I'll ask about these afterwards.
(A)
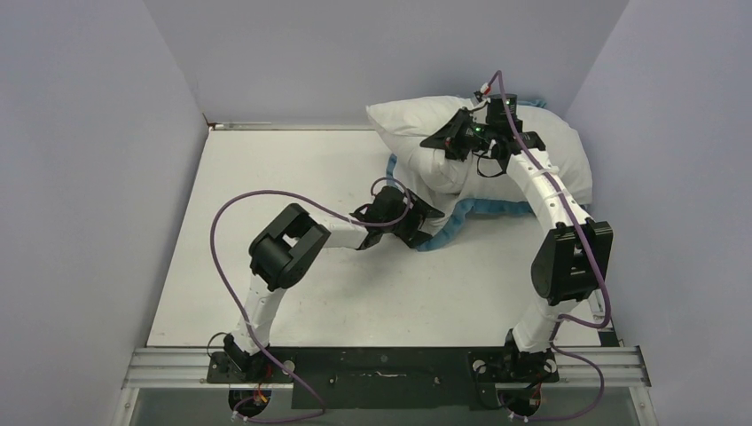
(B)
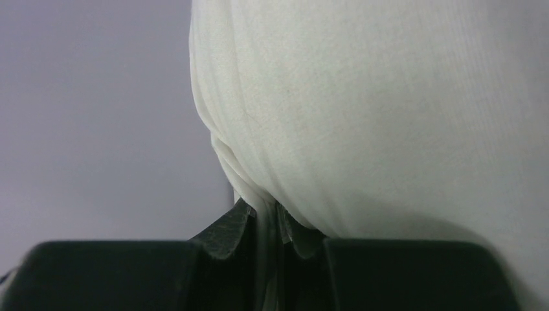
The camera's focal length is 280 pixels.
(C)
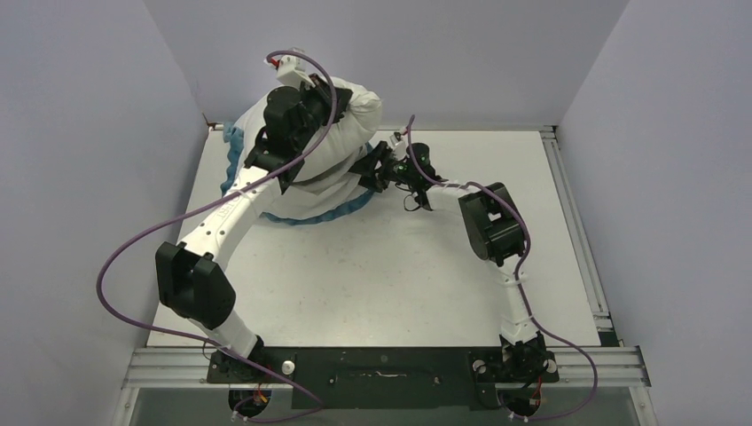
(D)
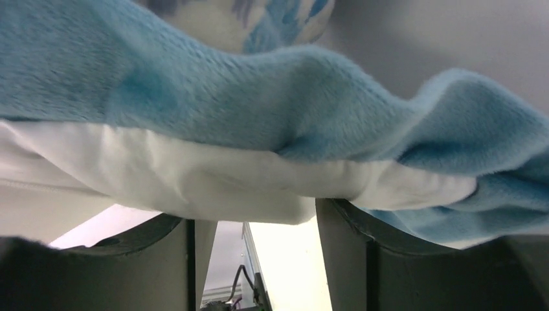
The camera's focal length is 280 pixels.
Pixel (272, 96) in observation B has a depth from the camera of 3.8 in.
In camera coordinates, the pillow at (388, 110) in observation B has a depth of 3.4 in.
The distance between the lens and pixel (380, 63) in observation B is 3.3 in.
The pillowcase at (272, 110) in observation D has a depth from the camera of 2.9 in.
